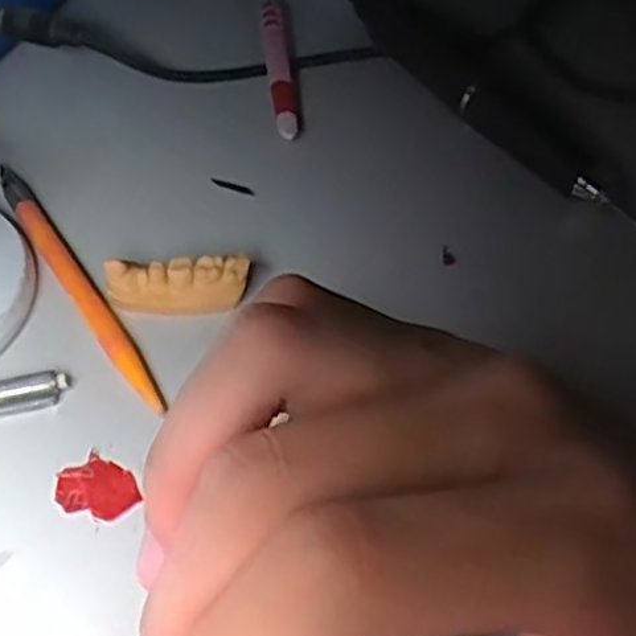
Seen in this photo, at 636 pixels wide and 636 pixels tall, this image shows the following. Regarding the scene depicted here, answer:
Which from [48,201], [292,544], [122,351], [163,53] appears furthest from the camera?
[163,53]

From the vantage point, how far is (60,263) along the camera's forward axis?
304mm

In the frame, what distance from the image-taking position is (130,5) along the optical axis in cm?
42.5

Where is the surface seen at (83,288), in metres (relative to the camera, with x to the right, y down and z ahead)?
(-0.084, -0.010, 0.296)

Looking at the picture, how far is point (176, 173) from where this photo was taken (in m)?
0.346

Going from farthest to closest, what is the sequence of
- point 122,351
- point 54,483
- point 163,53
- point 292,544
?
point 163,53, point 122,351, point 54,483, point 292,544

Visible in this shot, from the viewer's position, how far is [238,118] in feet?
1.217

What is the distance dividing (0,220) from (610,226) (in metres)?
0.235

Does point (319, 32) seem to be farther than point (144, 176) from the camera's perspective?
Yes

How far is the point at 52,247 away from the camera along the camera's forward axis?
1.011ft

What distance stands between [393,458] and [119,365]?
0.165 meters

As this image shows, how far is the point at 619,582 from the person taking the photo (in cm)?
12.5

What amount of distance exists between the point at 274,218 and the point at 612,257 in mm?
132

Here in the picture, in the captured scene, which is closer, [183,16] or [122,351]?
[122,351]

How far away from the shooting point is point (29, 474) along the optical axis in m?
0.256

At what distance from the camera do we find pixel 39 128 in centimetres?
35.6

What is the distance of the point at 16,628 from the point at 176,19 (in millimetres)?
305

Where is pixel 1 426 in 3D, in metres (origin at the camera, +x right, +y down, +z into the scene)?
(-0.101, 0.035, 0.264)

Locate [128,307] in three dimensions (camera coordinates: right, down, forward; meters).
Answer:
(-0.068, -0.004, 0.295)

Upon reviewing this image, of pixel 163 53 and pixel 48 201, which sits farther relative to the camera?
pixel 163 53

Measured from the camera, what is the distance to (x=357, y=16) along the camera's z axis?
1.335ft

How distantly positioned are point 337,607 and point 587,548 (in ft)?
0.126

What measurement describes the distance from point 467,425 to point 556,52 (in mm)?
324
